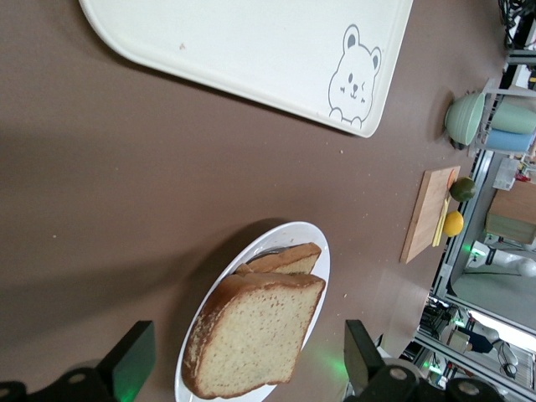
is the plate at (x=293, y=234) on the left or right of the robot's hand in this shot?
right
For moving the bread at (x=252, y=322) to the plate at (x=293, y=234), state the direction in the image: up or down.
up
